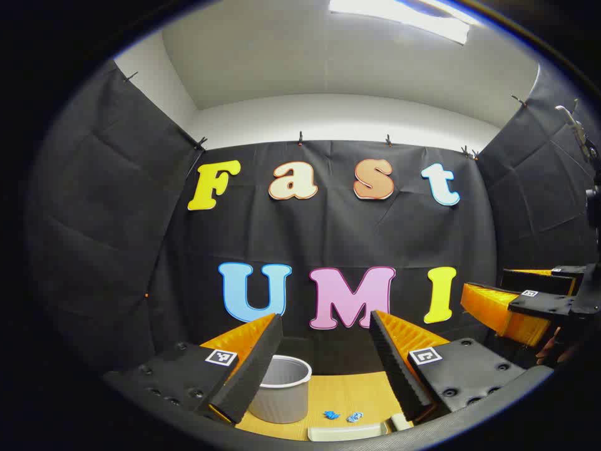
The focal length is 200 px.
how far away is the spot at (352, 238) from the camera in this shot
62.4 cm.
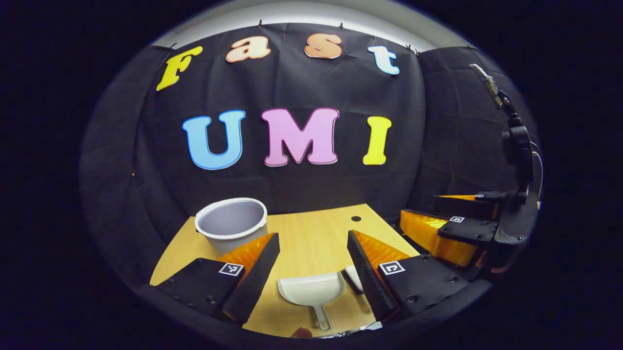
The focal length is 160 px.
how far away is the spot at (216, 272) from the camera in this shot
5.5 cm.
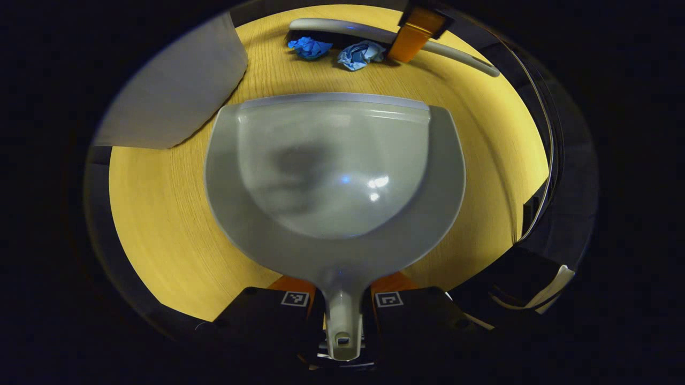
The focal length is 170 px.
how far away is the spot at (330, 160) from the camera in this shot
12.9 cm.
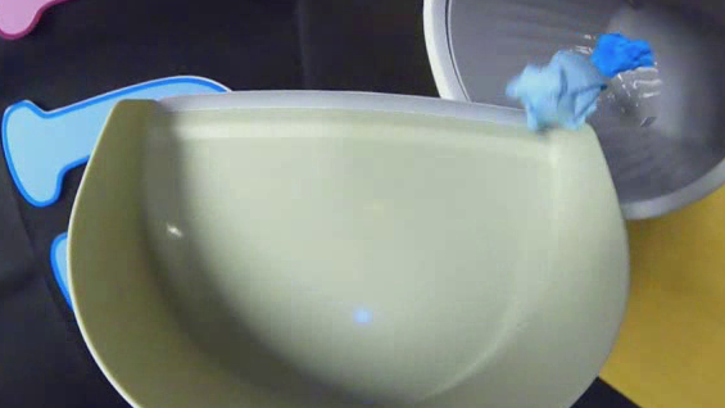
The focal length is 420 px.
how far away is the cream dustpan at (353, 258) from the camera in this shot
12.3 cm.
